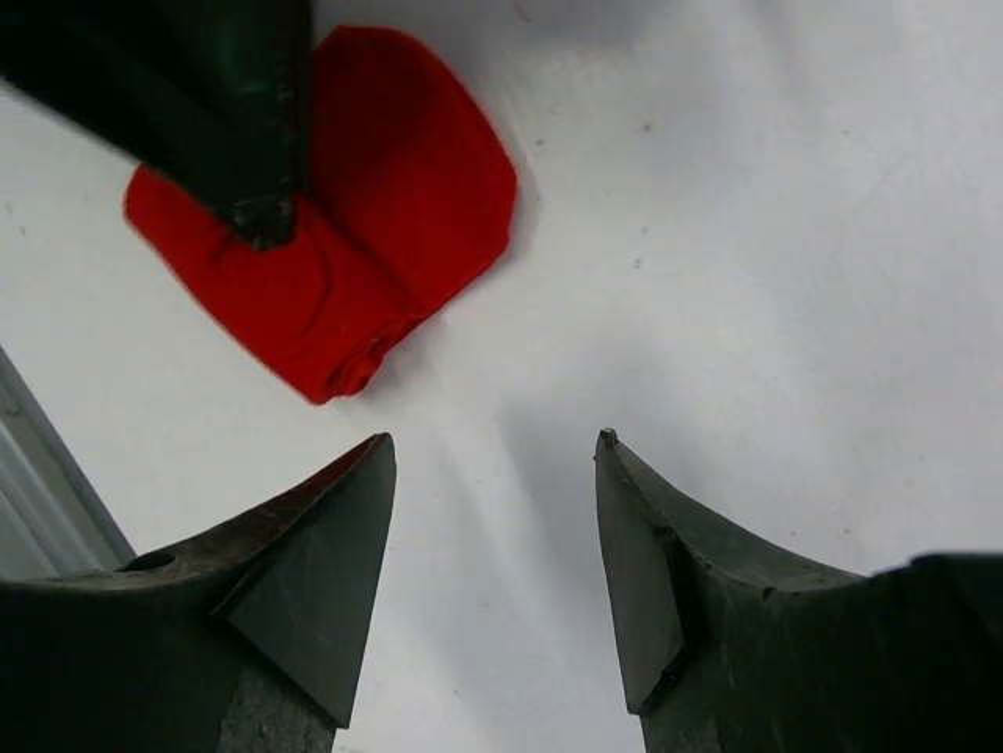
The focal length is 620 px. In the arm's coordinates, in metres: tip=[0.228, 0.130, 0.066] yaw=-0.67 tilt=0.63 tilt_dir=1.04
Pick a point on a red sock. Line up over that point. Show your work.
Red sock: at (361, 236)
Where the gripper would land: (518, 385)
Offset right in the image ≈ -0.046 m
Offset up in the image ≈ 0.049 m
Image right, in the arm's axes = (cos(yaw), sin(yaw)) = (cos(-0.67), sin(-0.67)) = (0.784, -0.621)
Image up, in the arm's axes = (-sin(yaw), cos(yaw)) = (0.621, 0.784)
Move = offset right × image right + offset up × image up = -0.046 × (0.784, -0.621) + 0.049 × (0.621, 0.784) = (-0.006, 0.067) m
Target = tip + move = (0.228, 0.130) + (-0.006, 0.067) = (0.222, 0.197) m
Length of the move = √((-0.006)² + 0.067²) = 0.067 m
Lined up already (within 0.02 m)? 0.067 ≥ 0.02, so no
